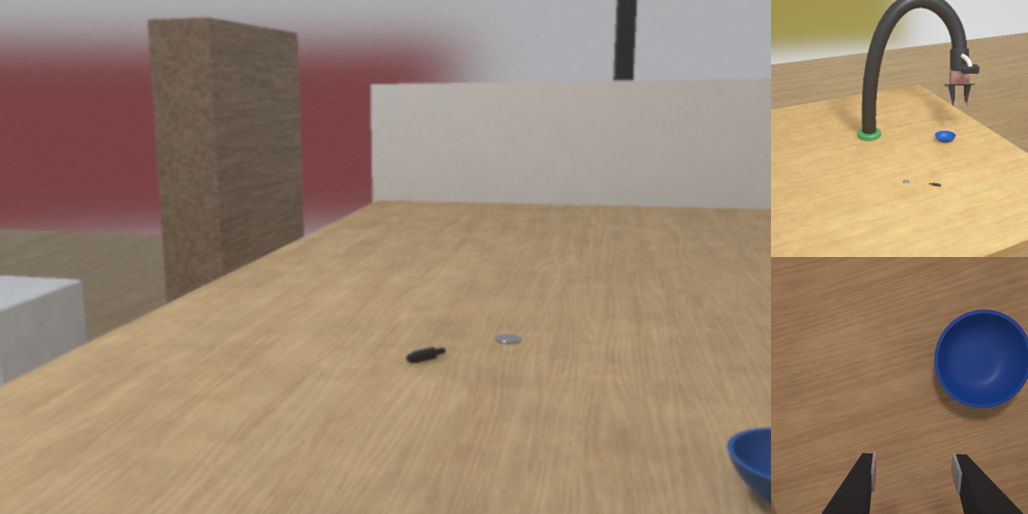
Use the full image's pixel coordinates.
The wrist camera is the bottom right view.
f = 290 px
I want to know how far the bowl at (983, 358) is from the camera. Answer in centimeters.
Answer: 25 centimeters
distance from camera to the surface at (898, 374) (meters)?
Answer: 0.25 meters
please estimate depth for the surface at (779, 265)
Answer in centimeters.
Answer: 24 centimeters
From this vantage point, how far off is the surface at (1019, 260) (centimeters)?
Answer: 25 centimeters
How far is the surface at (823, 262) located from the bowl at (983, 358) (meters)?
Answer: 0.16 meters
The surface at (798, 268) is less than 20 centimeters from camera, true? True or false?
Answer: False
